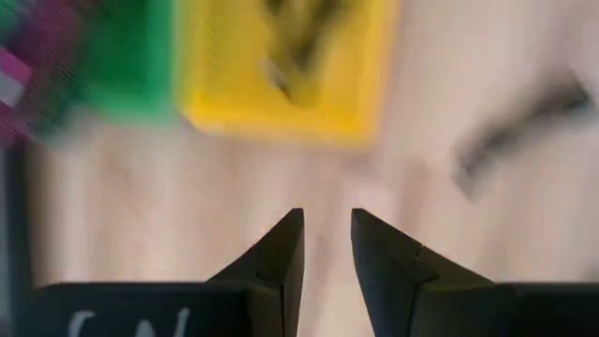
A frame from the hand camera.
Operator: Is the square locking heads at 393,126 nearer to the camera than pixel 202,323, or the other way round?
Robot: This photo doesn't show any square locking heads.
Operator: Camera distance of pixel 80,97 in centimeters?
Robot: I'd say 16.5 cm.
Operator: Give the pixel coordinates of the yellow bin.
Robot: 282,69
